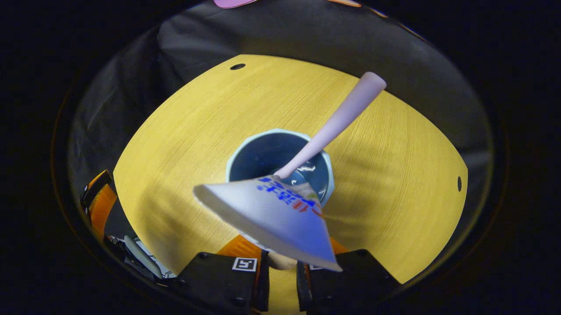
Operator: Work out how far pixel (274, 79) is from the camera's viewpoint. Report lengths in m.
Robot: Around 0.296m.
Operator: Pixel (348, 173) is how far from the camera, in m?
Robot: Around 0.185m.
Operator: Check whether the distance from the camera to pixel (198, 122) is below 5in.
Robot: No.
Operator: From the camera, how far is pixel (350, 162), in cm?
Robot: Around 19.1cm.
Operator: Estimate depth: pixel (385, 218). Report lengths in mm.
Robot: Around 152mm.
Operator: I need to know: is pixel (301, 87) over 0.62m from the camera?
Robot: No.
